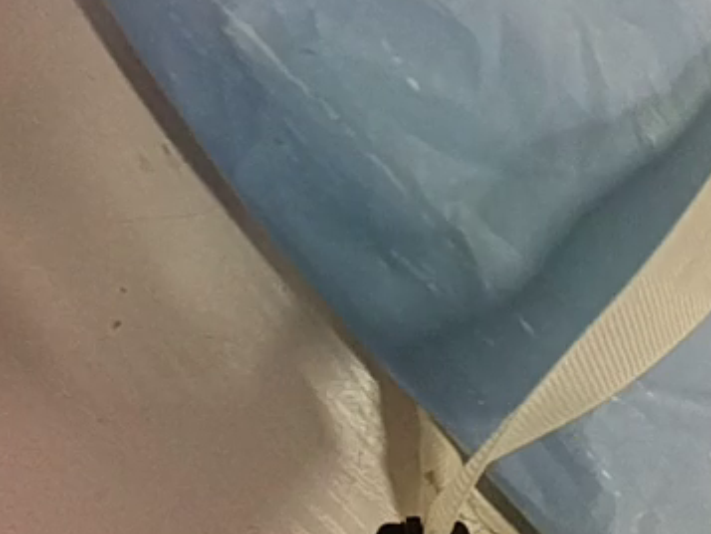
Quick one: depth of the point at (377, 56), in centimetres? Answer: 7.1 cm.
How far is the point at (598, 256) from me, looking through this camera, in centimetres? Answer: 8.3 cm.
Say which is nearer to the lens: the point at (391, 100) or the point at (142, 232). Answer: The point at (391, 100).
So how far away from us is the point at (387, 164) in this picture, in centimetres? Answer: 7.6 cm.
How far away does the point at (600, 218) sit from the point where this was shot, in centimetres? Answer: 8.1 cm.
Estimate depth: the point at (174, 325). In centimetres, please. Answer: 11.6 cm.
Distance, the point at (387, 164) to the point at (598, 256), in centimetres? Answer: 3.0 cm.
